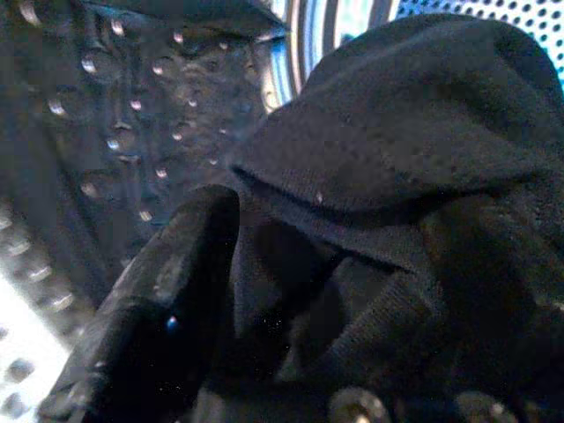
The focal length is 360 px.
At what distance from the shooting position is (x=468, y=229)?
7.6 centimetres

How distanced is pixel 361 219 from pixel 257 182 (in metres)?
0.03

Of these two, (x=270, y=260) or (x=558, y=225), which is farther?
(x=270, y=260)

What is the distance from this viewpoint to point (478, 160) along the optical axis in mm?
80

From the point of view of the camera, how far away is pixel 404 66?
89 mm

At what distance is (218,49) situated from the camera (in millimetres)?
384

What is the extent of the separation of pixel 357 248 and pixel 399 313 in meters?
0.02

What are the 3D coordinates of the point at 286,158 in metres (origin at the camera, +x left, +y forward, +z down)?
(-0.001, 0.088, -0.012)

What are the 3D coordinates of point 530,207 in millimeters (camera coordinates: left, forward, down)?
(-57, 82, 0)

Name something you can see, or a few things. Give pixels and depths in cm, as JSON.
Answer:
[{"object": "dark garment", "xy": [396, 149], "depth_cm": 8.0}]

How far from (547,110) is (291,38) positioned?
1.266 ft

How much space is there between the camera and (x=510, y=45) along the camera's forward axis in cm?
9.9

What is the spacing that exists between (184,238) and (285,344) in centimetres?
5.8

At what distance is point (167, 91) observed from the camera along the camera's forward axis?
32.7 cm

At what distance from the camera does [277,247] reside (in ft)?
0.36

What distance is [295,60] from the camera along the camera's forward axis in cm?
44.1
